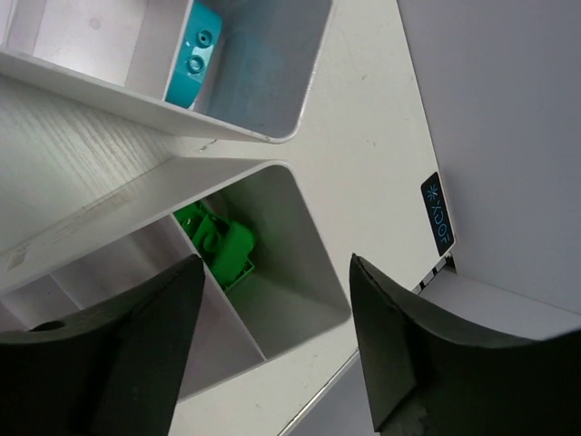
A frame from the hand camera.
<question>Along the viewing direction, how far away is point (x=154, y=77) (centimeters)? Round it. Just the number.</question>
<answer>14</answer>
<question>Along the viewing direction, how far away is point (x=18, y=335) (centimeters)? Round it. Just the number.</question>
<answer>6</answer>
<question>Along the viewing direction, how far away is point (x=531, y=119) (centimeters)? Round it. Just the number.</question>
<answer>31</answer>
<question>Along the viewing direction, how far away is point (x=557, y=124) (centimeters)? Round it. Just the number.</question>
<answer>29</answer>
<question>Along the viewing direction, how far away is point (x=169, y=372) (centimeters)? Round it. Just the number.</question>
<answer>11</answer>
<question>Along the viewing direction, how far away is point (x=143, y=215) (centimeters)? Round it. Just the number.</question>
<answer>15</answer>
